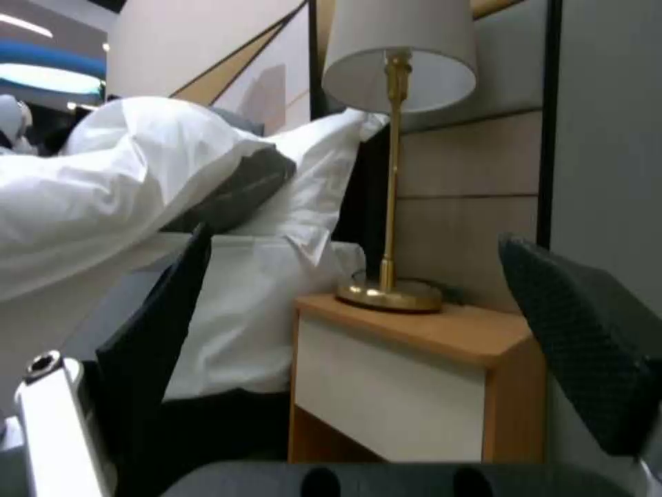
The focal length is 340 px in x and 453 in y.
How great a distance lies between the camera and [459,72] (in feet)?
2.20

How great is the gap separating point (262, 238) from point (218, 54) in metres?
1.21

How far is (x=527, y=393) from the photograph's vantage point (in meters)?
0.51

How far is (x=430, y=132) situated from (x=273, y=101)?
557mm

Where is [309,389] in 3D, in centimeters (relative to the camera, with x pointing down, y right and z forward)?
(19.8, -4.2, 63.3)

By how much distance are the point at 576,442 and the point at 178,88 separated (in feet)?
6.86

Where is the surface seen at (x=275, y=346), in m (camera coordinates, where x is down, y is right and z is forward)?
(0.143, -0.109, 0.657)

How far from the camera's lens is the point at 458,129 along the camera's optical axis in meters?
0.75

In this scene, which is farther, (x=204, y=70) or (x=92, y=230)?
(x=204, y=70)

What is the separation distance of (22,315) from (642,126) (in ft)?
2.97

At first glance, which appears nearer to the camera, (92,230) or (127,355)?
(127,355)

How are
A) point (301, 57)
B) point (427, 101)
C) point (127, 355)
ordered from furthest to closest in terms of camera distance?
point (301, 57) → point (427, 101) → point (127, 355)

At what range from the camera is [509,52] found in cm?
67.4

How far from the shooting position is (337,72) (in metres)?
0.69

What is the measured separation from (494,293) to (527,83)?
0.32 meters

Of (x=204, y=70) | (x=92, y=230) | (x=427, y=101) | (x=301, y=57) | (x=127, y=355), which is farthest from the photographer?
(x=204, y=70)

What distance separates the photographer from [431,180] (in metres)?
0.80

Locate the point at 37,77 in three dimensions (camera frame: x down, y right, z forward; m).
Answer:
(-1.243, -2.843, 3.224)

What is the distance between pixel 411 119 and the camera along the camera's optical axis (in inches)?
33.04

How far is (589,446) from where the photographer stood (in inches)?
22.62

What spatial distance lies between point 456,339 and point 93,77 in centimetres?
424.2

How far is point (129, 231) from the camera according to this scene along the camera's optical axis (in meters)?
0.48

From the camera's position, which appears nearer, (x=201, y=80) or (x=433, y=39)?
(x=433, y=39)
